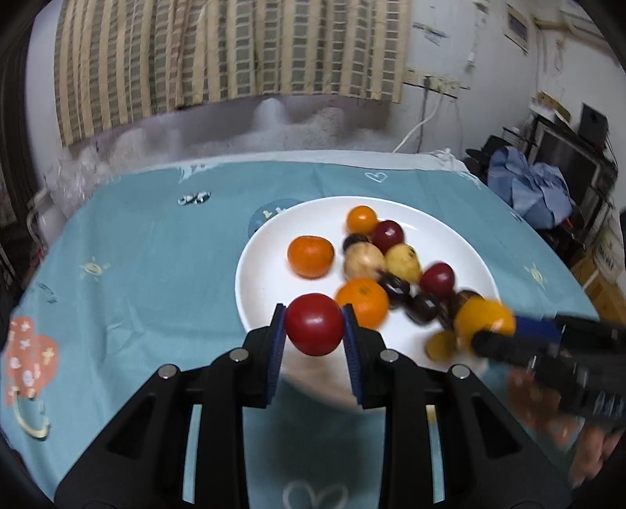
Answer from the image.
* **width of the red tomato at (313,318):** 27 mm
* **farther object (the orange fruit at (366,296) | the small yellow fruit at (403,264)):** the small yellow fruit
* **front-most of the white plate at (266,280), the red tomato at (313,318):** the red tomato
